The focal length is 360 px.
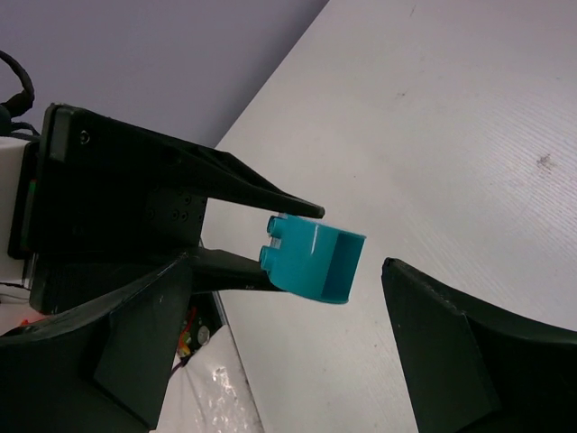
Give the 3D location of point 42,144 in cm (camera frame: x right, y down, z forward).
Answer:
(-9.8, -2.8, 14.1)

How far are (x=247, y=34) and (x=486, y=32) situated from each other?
1.371 feet

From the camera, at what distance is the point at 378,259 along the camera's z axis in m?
0.41

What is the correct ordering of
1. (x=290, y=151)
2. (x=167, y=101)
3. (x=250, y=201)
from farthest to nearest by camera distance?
(x=167, y=101) > (x=290, y=151) > (x=250, y=201)

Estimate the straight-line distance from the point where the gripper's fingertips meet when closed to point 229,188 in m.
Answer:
0.05

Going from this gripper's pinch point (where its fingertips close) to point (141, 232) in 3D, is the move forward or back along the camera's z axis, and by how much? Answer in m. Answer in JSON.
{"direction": "forward", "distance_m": 0.032}

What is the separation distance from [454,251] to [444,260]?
0.01 meters

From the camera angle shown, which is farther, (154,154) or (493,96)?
(493,96)

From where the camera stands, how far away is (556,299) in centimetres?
29.2

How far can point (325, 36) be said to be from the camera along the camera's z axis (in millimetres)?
607

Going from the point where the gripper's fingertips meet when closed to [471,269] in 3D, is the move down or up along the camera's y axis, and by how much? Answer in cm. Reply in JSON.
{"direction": "down", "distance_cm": 3.2}

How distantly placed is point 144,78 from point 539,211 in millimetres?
640

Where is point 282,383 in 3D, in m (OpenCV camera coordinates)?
(-0.003, 0.216, 0.452)

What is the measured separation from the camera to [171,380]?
0.61m

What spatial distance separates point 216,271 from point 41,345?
0.11 m

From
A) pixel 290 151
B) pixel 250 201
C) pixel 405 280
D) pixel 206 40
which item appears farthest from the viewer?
pixel 206 40

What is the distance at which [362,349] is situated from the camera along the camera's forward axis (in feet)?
1.29

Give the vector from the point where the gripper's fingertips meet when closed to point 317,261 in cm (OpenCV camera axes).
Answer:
(1.4, -0.1, 0.1)

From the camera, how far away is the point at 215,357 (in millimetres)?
550

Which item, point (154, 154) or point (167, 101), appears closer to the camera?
point (154, 154)

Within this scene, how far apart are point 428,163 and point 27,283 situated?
1.266 feet

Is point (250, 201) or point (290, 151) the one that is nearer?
point (250, 201)

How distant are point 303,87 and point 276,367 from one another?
0.44 meters

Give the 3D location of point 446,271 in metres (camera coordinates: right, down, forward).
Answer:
(0.163, 0.058, 0.358)

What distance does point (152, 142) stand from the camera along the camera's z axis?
0.501 ft

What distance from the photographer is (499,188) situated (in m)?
0.35

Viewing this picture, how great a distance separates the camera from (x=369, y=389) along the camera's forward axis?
375 mm
